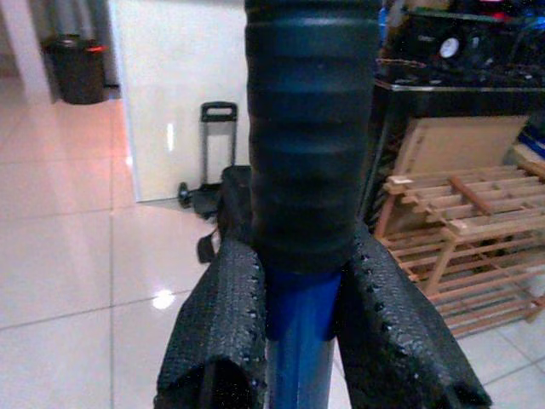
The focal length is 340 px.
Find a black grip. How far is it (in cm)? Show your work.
Location: (224, 117)
Edges: (201, 112), (237, 112)
Apparent span = 237 − 201 = 36 px
Real span ≈ 14.1 cm
Depth = focal length × real span ÷ apparent span = 340 × 14.1 ÷ 36 = 133.2 cm
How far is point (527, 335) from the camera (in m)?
1.030
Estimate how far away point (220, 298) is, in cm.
6.3
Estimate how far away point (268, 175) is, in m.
0.067
